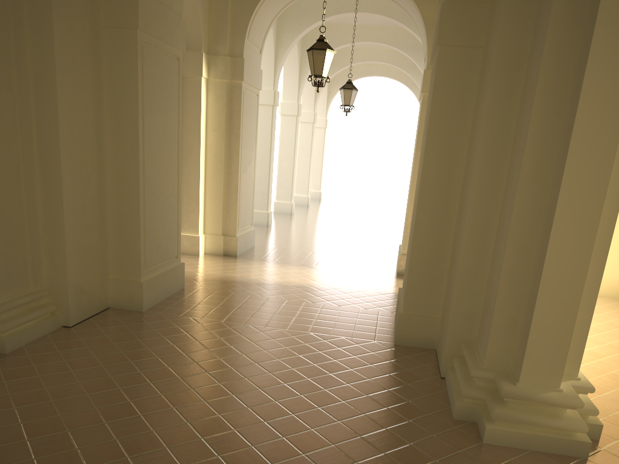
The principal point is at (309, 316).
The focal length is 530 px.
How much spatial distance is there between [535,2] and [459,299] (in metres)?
2.86

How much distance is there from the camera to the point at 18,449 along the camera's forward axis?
4.00 metres

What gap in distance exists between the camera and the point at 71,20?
5868mm

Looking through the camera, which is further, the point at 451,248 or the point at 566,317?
the point at 451,248

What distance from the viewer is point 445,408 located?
525cm

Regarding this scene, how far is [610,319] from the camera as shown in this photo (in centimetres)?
906

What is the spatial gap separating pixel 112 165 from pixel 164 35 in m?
1.88

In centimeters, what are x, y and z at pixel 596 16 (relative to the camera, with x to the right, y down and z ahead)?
(210, -219, 387)

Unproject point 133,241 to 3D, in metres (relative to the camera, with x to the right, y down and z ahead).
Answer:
(-2.39, -1.01, 7.20)

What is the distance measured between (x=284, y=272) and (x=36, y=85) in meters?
5.57

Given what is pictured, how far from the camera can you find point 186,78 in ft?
34.3

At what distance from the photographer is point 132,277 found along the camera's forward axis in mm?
7348

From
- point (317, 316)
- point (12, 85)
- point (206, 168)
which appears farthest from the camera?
point (206, 168)

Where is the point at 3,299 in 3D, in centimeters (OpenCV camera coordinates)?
(-337, -19, 583)

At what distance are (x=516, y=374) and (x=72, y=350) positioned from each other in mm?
4656

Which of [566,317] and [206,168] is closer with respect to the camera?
[566,317]

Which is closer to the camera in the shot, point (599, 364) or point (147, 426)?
point (147, 426)

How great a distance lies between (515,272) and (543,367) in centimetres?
88

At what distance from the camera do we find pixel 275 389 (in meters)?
5.35

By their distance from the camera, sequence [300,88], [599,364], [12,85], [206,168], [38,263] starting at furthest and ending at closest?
[300,88] → [206,168] → [599,364] → [38,263] → [12,85]

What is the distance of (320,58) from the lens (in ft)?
28.6

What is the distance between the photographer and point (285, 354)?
629 centimetres

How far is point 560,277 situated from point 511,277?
18.6 inches
